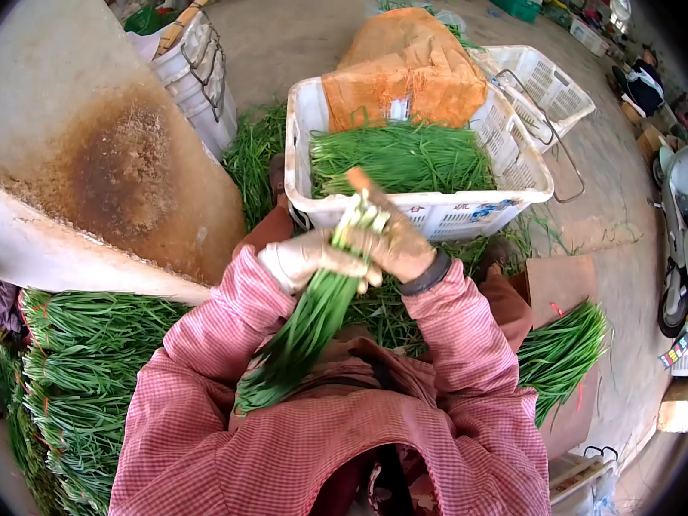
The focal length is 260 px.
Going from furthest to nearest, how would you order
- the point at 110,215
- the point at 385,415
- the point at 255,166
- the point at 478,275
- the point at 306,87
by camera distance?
the point at 255,166, the point at 478,275, the point at 306,87, the point at 110,215, the point at 385,415

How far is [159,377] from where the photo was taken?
20.3 cm

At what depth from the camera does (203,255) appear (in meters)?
0.53

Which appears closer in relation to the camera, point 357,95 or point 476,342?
point 476,342

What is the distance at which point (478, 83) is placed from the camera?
621mm

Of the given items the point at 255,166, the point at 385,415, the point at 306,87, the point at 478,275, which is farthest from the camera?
the point at 255,166

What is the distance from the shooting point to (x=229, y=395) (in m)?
0.27

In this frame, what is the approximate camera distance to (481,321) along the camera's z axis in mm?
258

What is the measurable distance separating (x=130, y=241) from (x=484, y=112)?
1033 millimetres

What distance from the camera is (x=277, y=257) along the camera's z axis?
0.881 feet

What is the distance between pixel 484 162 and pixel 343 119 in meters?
0.50

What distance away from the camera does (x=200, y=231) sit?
1.726 ft

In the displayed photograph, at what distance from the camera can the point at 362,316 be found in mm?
810

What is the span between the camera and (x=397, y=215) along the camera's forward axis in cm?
26.6

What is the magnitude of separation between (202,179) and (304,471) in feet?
2.00

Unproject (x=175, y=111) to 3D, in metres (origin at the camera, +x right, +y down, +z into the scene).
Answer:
(-0.377, -0.339, 0.440)

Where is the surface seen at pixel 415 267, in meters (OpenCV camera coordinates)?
(0.070, 0.009, 0.253)

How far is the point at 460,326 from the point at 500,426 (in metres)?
0.13

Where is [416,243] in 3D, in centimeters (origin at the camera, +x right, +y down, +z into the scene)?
(7.3, -1.5, 25.7)

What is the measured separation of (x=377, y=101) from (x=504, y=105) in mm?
416

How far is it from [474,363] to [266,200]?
2.751 feet

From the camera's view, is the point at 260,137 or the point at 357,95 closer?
the point at 357,95
